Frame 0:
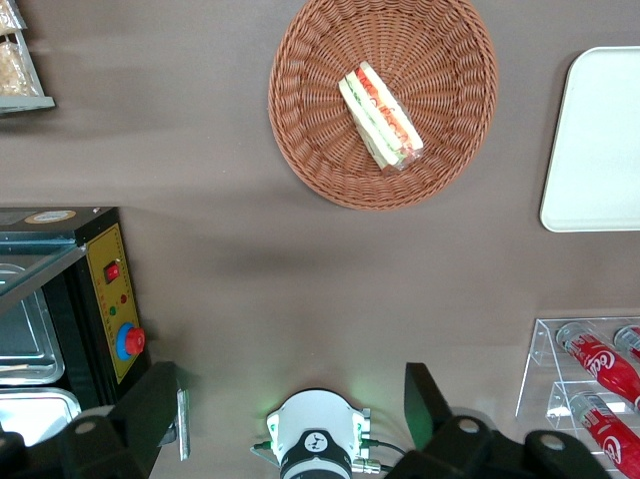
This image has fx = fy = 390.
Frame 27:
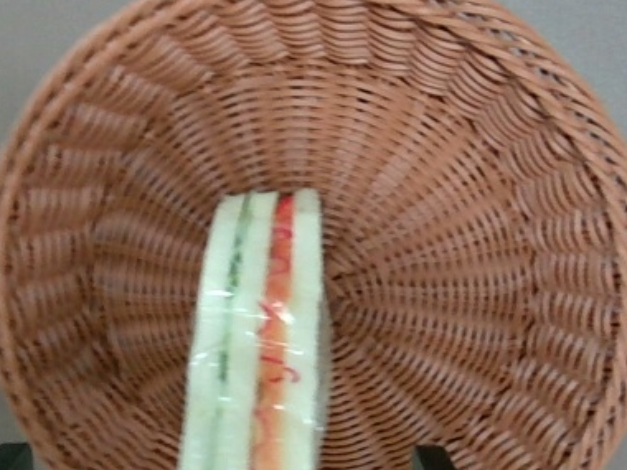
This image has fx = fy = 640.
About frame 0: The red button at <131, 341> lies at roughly fifty-nine centimetres from the camera.
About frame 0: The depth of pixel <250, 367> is seventy-one centimetres.
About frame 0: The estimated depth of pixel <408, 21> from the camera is fifty centimetres.
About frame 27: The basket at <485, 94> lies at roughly twenty-eight centimetres from the camera.
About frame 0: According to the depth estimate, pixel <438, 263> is sixty-four centimetres from the camera.
